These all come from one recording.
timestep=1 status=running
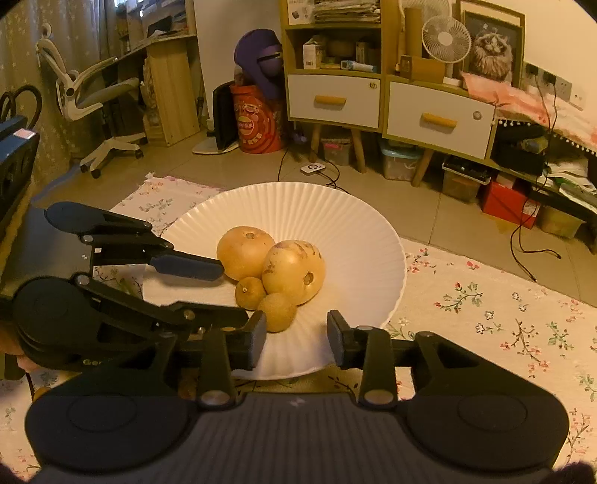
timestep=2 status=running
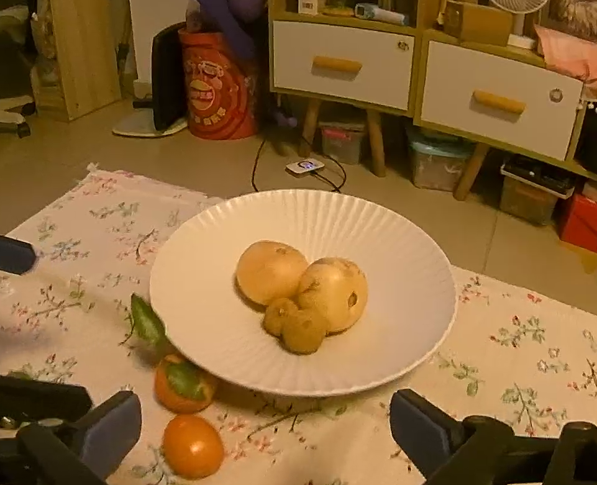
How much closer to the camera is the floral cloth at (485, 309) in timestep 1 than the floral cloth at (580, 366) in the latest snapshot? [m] 0.094
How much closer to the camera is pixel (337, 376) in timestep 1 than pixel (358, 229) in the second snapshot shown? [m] 0.212
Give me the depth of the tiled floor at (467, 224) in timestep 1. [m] 0.811
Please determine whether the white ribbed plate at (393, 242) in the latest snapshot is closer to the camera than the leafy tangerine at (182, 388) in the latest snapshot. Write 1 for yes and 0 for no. 0
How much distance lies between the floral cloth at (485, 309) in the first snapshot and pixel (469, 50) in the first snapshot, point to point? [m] 0.951
